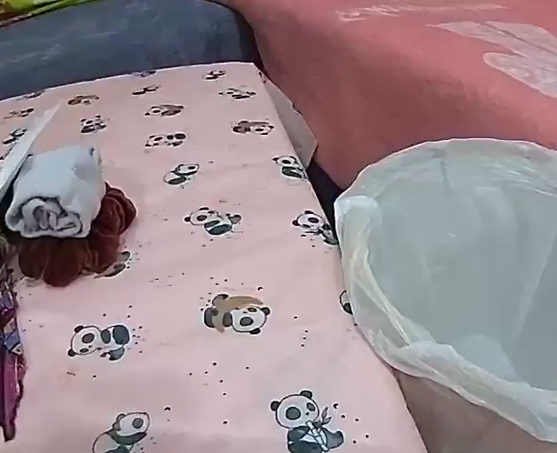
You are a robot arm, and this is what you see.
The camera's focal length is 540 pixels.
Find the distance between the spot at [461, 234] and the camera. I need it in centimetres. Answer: About 43.0 centimetres.
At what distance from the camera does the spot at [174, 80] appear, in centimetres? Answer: About 58.5 centimetres.
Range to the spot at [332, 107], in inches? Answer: About 27.2 inches.
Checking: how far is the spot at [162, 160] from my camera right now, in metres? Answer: About 0.428 metres.
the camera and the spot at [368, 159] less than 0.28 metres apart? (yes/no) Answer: No.
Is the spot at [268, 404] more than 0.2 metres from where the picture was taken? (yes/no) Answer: Yes.
